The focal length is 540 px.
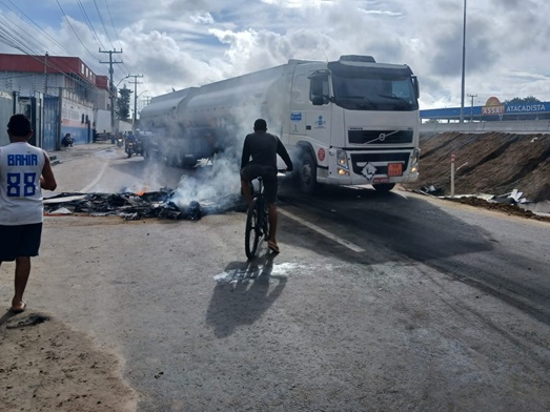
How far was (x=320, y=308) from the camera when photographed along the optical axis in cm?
515

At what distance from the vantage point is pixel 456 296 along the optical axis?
552 centimetres

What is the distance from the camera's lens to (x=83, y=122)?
2465 inches

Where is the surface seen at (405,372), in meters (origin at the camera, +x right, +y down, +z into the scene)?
(0.93, 1.18, 3.83)

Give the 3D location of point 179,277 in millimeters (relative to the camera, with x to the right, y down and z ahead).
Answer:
(-1088, 820, 6218)

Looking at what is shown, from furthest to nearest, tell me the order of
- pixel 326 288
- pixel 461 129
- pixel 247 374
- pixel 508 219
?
pixel 461 129, pixel 508 219, pixel 326 288, pixel 247 374

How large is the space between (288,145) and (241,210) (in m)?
3.53

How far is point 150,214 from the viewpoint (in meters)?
10.4

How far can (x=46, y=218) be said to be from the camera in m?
10.3

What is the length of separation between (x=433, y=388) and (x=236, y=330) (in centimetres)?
173

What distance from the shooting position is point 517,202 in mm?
14022

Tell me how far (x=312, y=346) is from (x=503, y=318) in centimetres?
188

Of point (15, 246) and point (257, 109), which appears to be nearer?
point (15, 246)

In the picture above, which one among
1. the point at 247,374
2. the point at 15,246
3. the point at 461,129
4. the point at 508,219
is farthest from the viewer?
the point at 461,129

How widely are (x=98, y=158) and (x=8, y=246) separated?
98.2 ft

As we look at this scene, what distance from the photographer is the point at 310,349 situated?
166 inches

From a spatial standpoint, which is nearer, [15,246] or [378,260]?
[15,246]

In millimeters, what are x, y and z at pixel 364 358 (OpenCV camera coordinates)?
(671, 1148, 4055)

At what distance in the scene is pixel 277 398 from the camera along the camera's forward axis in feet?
11.4

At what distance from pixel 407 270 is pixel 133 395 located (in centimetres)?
391

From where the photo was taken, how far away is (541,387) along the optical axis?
11.8 feet

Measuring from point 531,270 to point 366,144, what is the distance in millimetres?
5987

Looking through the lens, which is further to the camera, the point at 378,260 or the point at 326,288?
the point at 378,260
